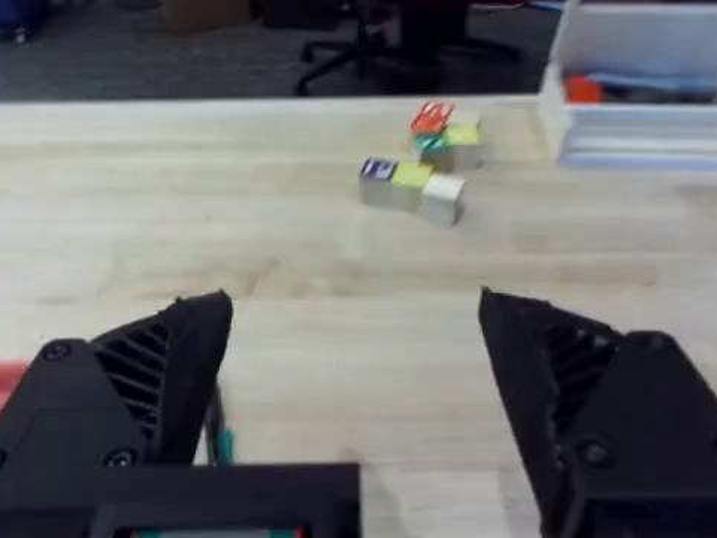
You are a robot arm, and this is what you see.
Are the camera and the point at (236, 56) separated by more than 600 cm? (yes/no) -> No.
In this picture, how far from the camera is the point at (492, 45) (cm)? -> 269.5 cm.
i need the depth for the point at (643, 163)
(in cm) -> 53.2 cm.
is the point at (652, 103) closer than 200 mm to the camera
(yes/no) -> No.
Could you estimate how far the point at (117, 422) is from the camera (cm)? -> 11.5 cm.
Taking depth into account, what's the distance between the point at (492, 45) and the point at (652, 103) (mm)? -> 2345 mm.
